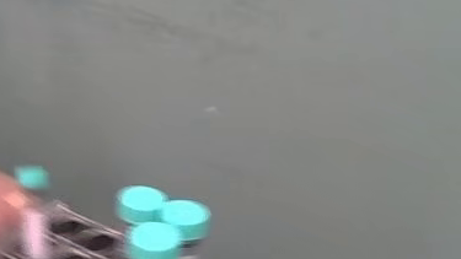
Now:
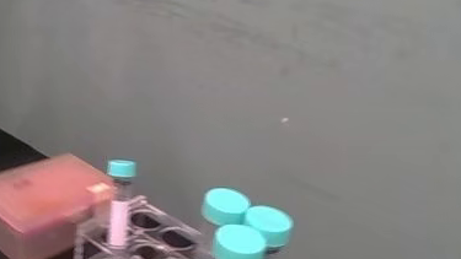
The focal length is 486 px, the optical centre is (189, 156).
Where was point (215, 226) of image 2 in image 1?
[132, 226]
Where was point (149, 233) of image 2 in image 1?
[69, 240]
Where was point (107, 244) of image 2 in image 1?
[24, 257]
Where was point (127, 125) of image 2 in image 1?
[56, 131]
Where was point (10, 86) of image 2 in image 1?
out of view
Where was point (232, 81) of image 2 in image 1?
[156, 76]
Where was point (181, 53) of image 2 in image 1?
[101, 52]
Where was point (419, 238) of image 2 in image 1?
[350, 213]
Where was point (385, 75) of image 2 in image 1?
[301, 57]
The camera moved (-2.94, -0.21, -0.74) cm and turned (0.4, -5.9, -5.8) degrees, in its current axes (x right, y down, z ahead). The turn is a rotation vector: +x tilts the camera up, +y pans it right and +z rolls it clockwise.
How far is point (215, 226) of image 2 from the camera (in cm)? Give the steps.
Same point in image 1: (132, 226)
Lens distortion: small
Corrected for the turn = (132, 226) rotated by (-0.4, 5.9, 5.8) degrees = (175, 225)
Shift in x = 175 - 215 = -40 px
Pixels from centre = 175 - 189 = -14 px
Depth = (focal length × move right - pixels from centre × move ahead) / shift = (486 × (-2.94) - (-14) × (-0.74)) / (-40) = (-1428.84 - 10.36) / (-40) = -1439.2 / (-40) = 36.0 cm
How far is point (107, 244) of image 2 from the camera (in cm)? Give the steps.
Same point in image 1: (24, 257)
Lens distortion: small
Corrected for the turn = (24, 257) rotated by (-0.4, 5.9, 5.8) degrees = (69, 243)
Shift in x = 69 - 107 = -38 px
Pixels from centre = 69 - 189 = -120 px
Depth = (focal length × move right - pixels from centre × move ahead) / shift = (486 × (-2.94) - (-120) × (-0.74)) / (-38) = (-1428.84 - 88.8) / (-38) = -1517.64 / (-38) = 39.9 cm
